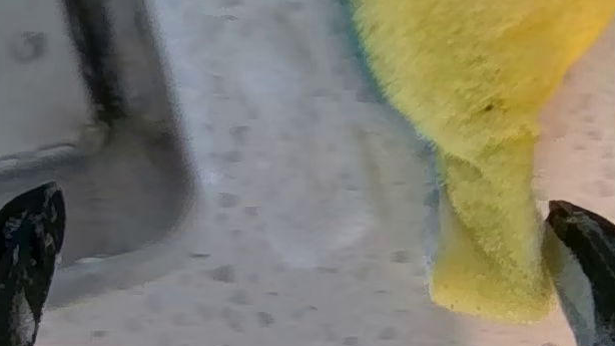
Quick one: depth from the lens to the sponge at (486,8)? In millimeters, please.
121 mm
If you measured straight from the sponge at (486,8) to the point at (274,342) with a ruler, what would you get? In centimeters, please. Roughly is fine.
7 cm
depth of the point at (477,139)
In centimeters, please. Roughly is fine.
12 cm
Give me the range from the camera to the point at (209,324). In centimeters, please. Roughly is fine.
13 cm
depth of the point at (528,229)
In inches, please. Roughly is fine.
5 in
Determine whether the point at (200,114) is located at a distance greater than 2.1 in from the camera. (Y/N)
Y
